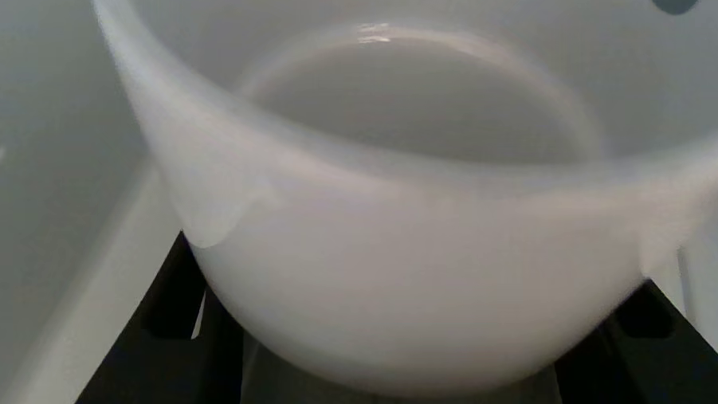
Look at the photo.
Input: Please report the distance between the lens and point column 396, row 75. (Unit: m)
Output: 0.102 m.
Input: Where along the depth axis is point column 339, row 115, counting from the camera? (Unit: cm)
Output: 10.0 cm.
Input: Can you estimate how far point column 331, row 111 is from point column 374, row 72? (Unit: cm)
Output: 1.2 cm.
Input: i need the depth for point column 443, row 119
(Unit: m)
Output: 0.100 m.
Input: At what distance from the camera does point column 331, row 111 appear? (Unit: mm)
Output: 100 mm.
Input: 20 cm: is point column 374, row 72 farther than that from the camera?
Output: No.
